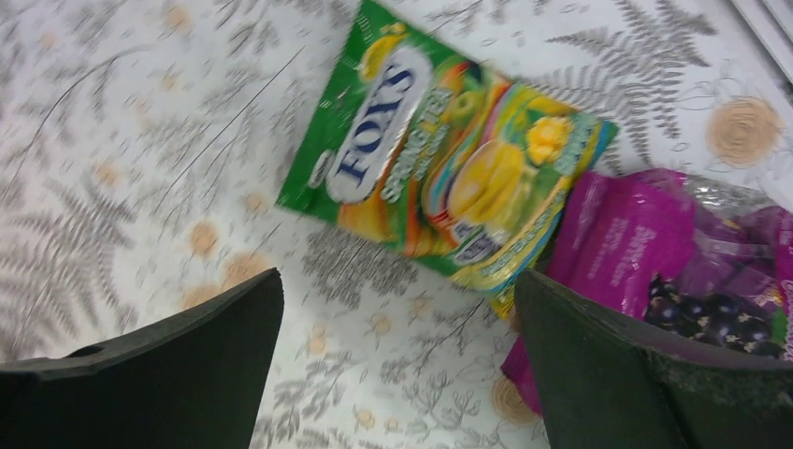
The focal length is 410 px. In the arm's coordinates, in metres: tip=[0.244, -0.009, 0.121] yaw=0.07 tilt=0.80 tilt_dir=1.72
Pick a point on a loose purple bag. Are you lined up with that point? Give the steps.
Loose purple bag: at (655, 271)
Where the gripper would land if lowered straight down: (413, 248)
Offset right in the image ≈ 0.124 m
Offset up in the image ≈ -0.009 m
Image right, in the arm's axes = (cos(yaw), sin(yaw)) = (cos(0.07), sin(0.07)) = (0.998, 0.070)
Image up, in the arm's axes = (-sin(yaw), cos(yaw)) = (-0.070, 0.998)
Move = offset right × image right + offset up × image up = 0.124 × (0.998, 0.070) + (-0.009) × (-0.070, 0.998) = (0.124, 0.000) m
Goal = tip + move = (0.244, -0.009) + (0.124, 0.000) = (0.368, -0.009) m
Distance to move = √(0.124² + 0.000²) = 0.124 m
Lined up (within 0.02 m)? 0.124 ≥ 0.02, so no
